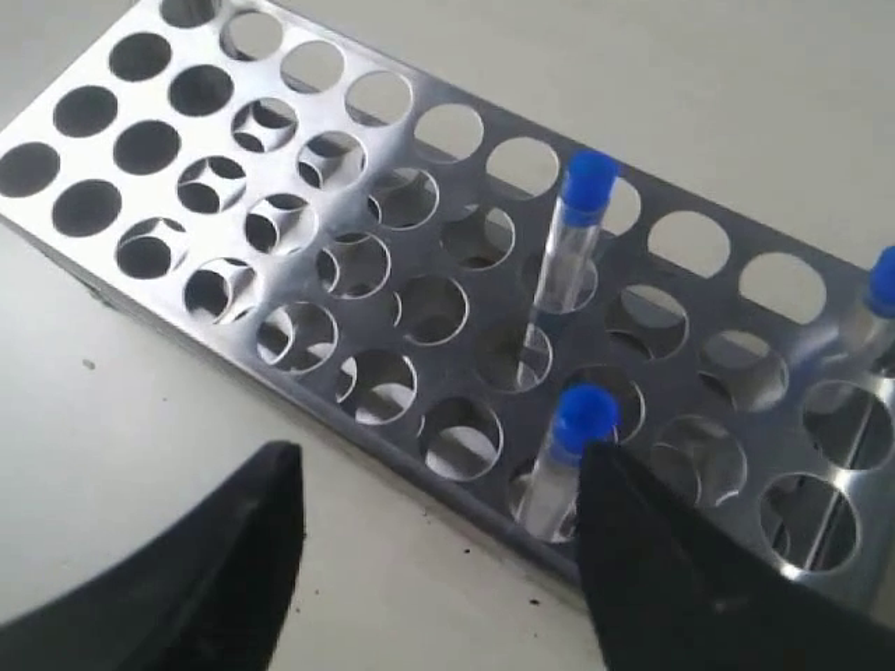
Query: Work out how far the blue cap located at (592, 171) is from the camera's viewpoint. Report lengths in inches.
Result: 6.4
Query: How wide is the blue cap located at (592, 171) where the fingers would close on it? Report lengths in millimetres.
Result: 12
